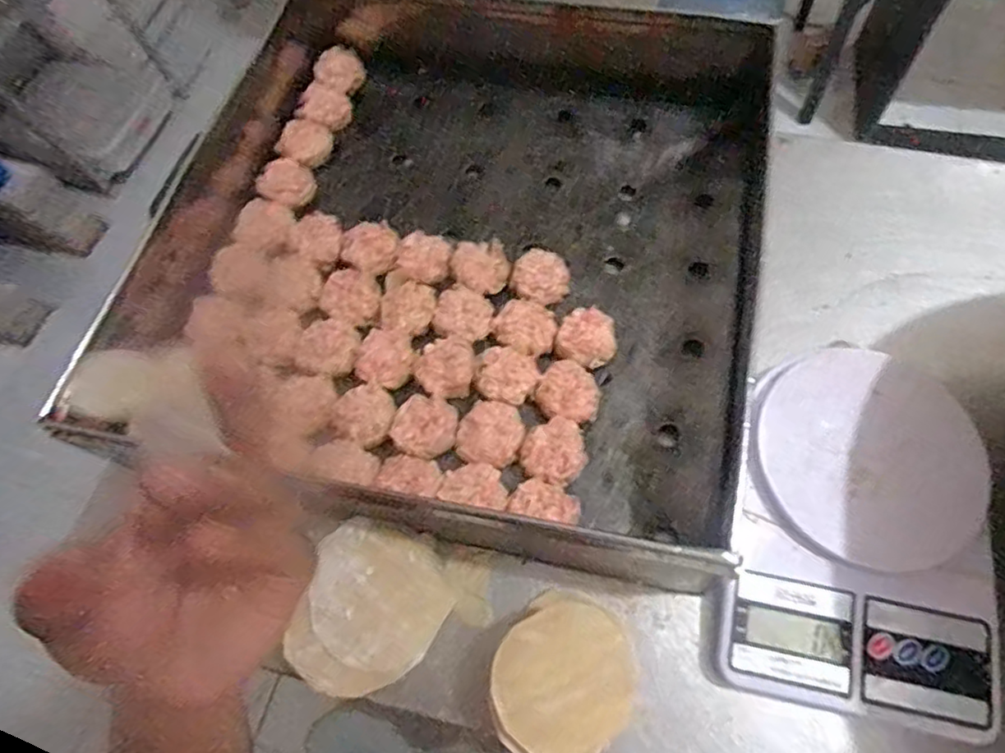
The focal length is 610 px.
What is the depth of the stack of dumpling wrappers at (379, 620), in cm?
36.9
